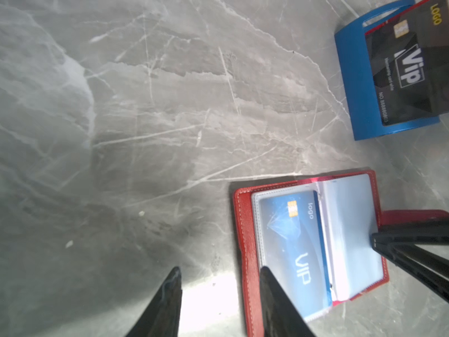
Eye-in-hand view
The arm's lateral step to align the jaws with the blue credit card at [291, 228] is 2.1 inches to the right.
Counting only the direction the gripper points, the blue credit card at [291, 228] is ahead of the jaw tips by 2.0 inches.
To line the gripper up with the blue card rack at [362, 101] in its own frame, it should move 5.3 inches to the right and 2.4 inches up.
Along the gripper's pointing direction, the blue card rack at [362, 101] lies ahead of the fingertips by 5.0 inches.
